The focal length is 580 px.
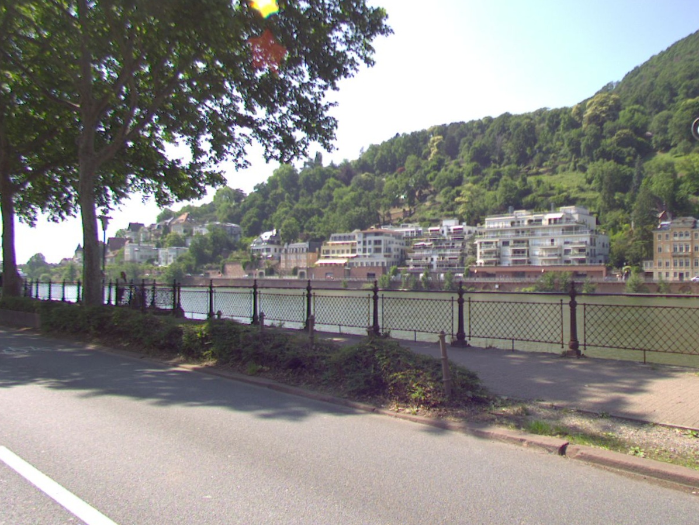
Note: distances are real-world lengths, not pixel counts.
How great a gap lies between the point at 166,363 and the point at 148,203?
85.4 ft

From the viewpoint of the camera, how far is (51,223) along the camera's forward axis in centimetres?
4365

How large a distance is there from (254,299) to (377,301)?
4.95 m

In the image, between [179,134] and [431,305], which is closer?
[431,305]

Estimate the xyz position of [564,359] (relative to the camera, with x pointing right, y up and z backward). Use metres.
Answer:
(3.67, -1.61, -9.61)

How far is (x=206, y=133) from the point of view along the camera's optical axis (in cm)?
2674

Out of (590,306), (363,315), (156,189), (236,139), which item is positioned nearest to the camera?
(590,306)

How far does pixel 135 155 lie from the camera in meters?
30.4

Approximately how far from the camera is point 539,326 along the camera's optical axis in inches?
405

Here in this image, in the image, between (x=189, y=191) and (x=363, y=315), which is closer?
(x=363, y=315)

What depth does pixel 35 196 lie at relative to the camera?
4531 cm

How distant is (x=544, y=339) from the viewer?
10.3 metres

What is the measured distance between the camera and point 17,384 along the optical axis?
28.9 feet

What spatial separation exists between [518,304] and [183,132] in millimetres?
21512

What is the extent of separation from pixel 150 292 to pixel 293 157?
8.24 metres

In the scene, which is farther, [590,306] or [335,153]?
[335,153]

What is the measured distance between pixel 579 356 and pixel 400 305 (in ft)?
14.4

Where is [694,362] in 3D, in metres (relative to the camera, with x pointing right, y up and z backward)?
(5.50, -1.56, -8.75)

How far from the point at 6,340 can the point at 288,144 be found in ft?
39.8

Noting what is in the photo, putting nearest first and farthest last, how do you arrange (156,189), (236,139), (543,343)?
1. (543,343)
2. (236,139)
3. (156,189)

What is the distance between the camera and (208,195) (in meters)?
30.7

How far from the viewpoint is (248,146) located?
81.8 ft

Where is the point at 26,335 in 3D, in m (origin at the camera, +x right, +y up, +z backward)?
(-8.68, -1.92, -17.03)
